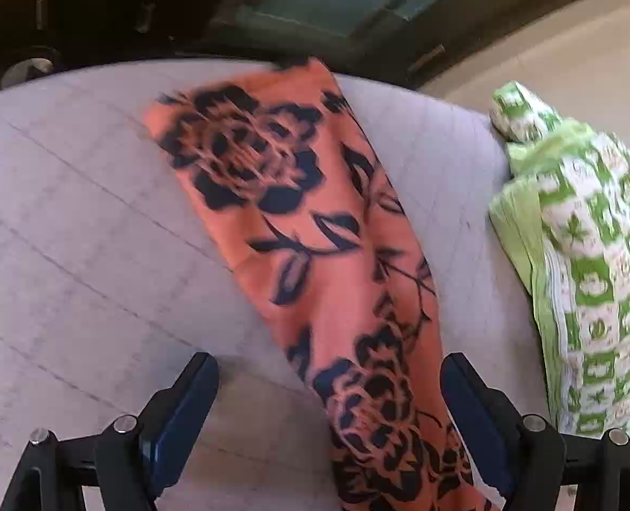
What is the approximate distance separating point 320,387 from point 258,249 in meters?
0.061

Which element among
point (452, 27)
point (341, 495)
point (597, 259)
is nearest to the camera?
point (341, 495)

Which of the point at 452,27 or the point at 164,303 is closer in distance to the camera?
the point at 164,303

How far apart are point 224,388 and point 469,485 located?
170 millimetres

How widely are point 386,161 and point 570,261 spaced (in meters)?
0.181

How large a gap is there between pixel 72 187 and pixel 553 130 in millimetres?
395

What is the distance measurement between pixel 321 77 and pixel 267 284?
0.120 meters

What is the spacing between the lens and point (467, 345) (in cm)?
22.4

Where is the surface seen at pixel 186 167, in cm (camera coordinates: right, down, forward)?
(-5.3, -3.6, 12.5)

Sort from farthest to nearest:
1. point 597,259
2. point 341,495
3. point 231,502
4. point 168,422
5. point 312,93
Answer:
point 597,259 > point 312,93 > point 341,495 > point 231,502 > point 168,422

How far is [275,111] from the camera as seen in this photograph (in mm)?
149

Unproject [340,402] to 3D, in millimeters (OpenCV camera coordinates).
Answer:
(10, 58, 120)

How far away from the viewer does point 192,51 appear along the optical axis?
0.450m

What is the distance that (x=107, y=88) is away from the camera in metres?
0.117

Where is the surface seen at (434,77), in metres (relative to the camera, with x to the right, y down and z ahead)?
(0.318, -0.487, 0.753)

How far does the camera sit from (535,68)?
60.4 cm

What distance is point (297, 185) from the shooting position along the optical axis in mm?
141

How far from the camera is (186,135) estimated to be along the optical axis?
0.126 m

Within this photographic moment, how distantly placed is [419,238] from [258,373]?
13.8 cm

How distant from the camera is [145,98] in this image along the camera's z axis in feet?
0.414

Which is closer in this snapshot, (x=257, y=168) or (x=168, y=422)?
(x=168, y=422)

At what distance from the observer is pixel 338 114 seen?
16.1 centimetres

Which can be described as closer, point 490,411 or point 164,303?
point 490,411
